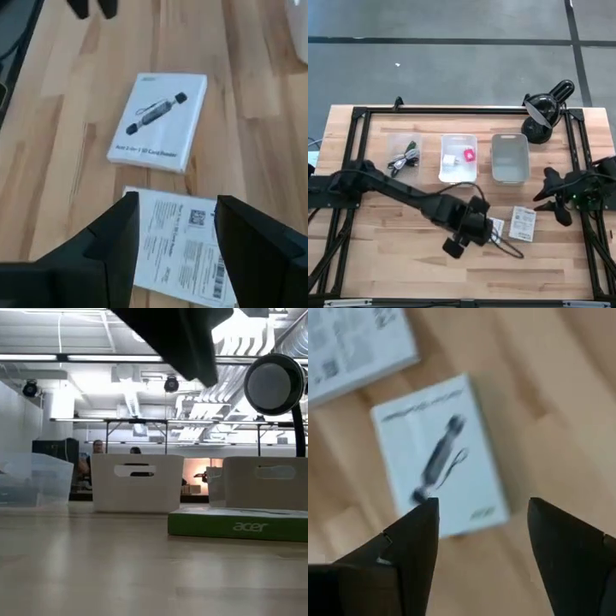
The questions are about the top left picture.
**If I want the jaws centered on the barcode label at (180, 244) vertically in the wrist view, how far up or down do I go, in millimeters? Return JSON. Count up as positive.**
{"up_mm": -97}

**How far is the barcode label at (180, 244) from where the picture was taken, in millimeters? Return JSON.**
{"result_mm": 233}

